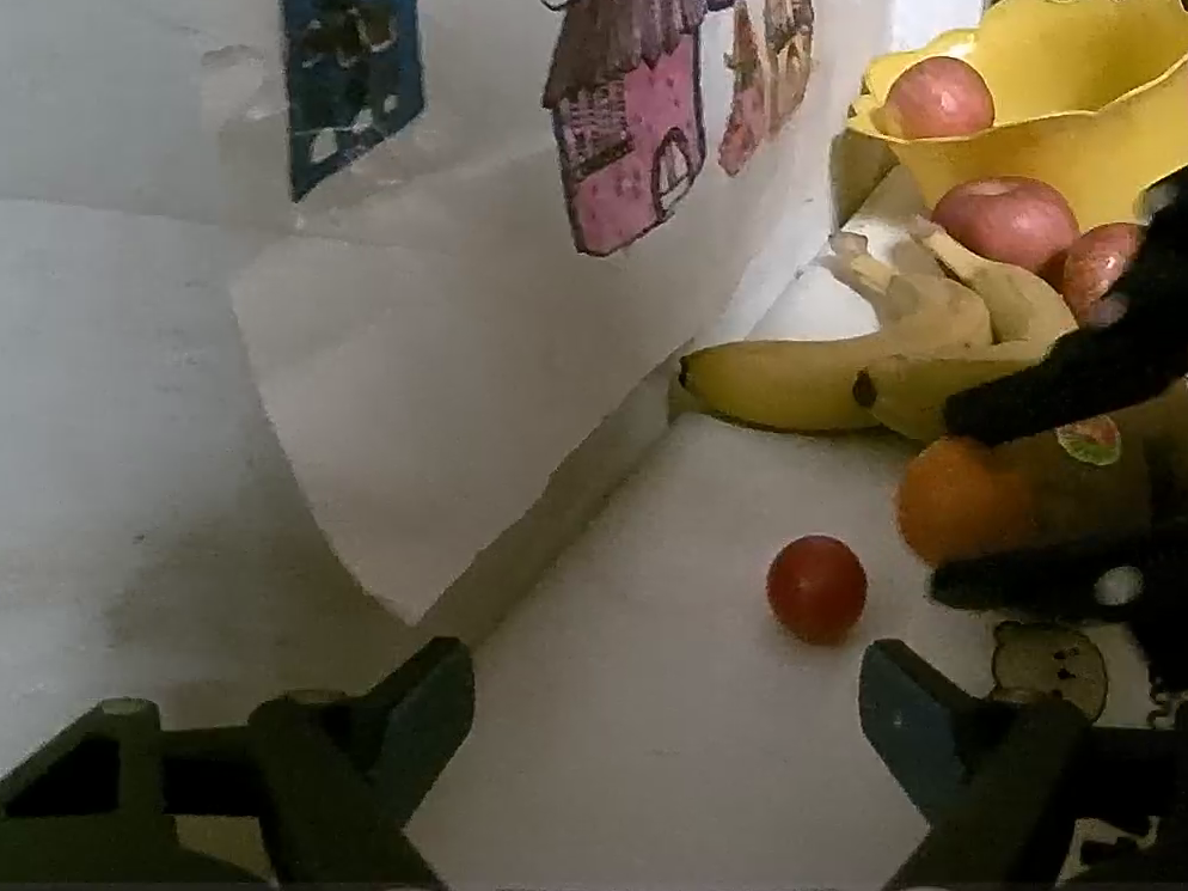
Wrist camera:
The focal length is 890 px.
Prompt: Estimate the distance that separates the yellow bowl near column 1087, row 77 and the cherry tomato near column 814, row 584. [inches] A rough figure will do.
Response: 17

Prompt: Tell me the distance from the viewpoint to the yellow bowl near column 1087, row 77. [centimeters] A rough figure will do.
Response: 47

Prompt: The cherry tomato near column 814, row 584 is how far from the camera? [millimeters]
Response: 200

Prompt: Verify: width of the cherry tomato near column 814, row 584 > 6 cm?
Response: Nope

